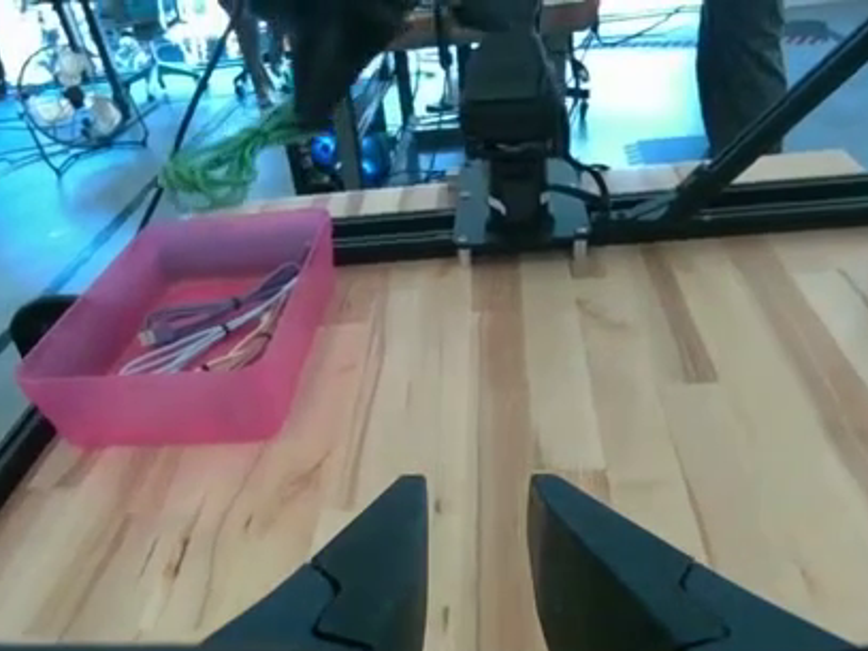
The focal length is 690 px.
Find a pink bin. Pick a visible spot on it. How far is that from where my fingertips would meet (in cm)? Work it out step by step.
Where the fingertips would meet: at (482, 512), depth ≈ 11.0 cm
Pink bin: at (197, 259), depth ≈ 68.9 cm
Forward = object depth − fingertip depth = 68.9 − 11.0 = 57.9 cm
Right of the fingertips ≈ -23.1 cm
Down from the fingertips ≈ -15.1 cm
Straight-line distance = √(forward² + right² + down²) = √(57.9² + (-23.1)² + (-15.1)²) = 64.1 cm
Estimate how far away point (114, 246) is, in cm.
297.8
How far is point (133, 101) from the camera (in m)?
4.466
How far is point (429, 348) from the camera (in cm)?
55.7
